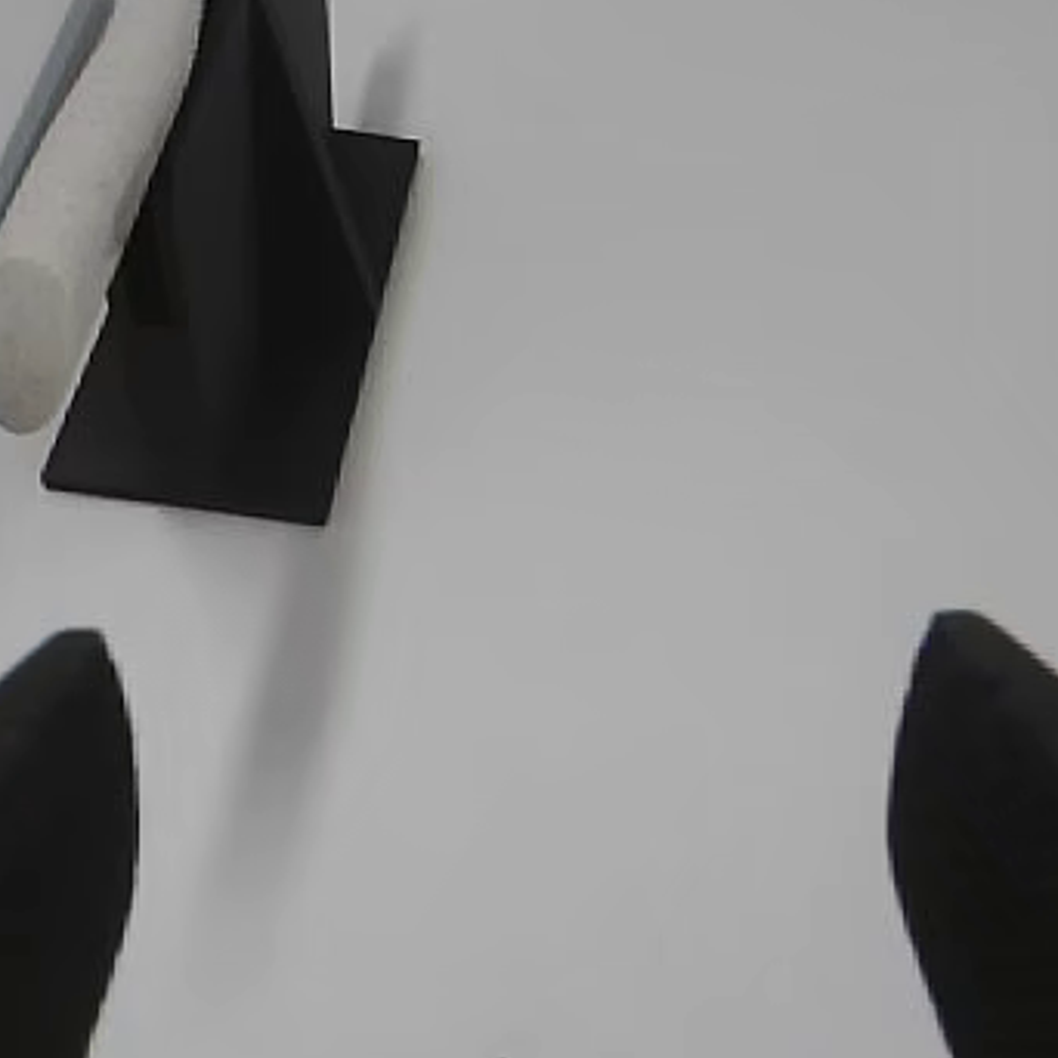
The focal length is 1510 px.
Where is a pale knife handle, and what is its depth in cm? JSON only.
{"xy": [57, 249], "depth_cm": 26.4}
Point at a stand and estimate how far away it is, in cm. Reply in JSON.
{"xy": [215, 403], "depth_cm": 39.1}
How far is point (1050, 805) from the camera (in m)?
0.094
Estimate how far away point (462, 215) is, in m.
0.489
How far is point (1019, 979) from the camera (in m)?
0.098
